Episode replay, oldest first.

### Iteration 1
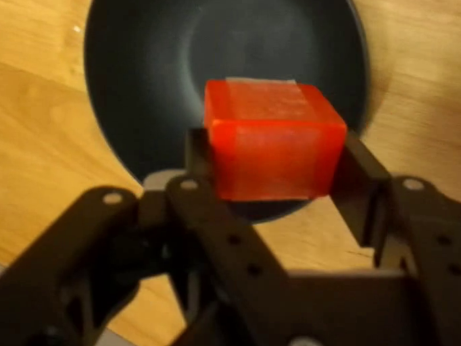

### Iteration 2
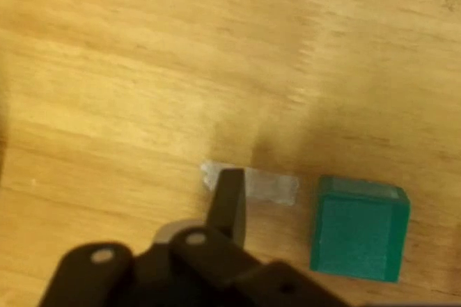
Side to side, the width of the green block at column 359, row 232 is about 1.3 inches.
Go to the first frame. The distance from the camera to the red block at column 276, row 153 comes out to 6.0 inches.
